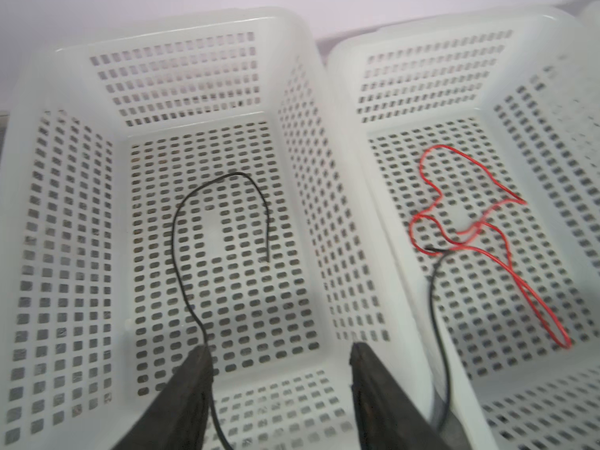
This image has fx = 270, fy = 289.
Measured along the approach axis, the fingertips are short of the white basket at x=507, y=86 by 11 inches.
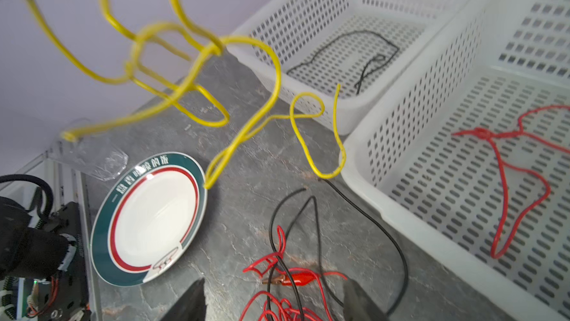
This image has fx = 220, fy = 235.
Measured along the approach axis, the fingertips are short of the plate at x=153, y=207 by 9 inches.
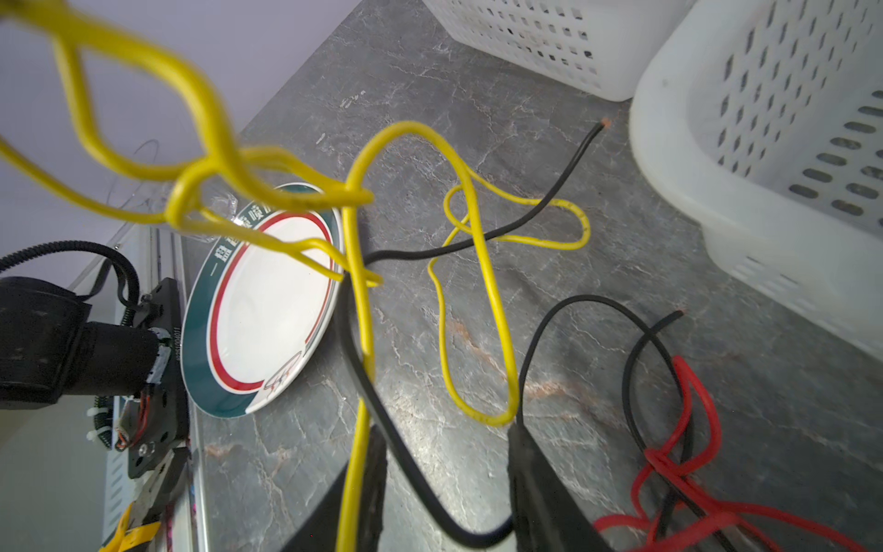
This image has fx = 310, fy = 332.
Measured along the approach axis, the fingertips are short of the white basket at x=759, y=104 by 3 inches.
